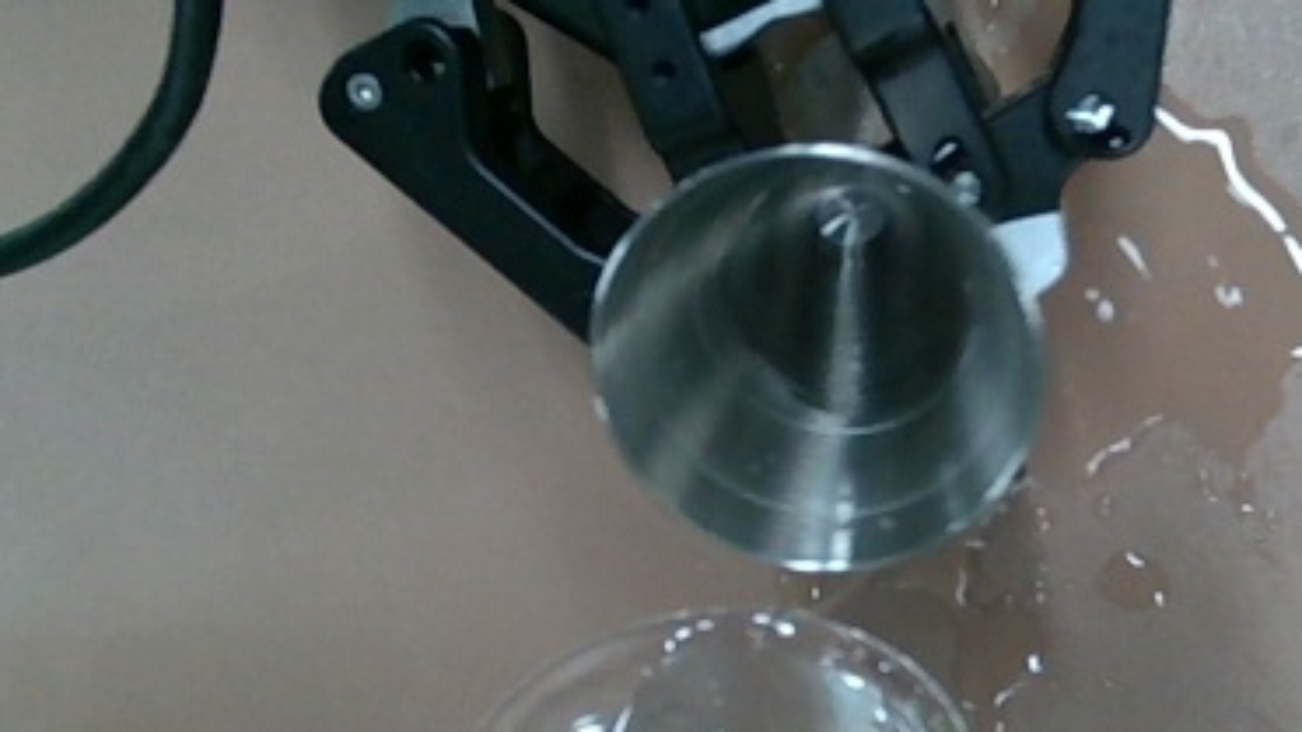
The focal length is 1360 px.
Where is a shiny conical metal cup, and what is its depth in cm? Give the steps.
Location: (813, 330)
Endpoints: (709, 170), (923, 549)
Size in the image = √((923 − 709)² + (549 − 170)²) = 435 px
Actual size ≈ 4.8 cm
Distance from the camera = focal length × actual size / size in the image = 1360 × 4.8 / 435 = 15.0 cm
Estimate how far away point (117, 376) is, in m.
0.31
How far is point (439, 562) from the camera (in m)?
0.29
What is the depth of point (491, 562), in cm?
29.2
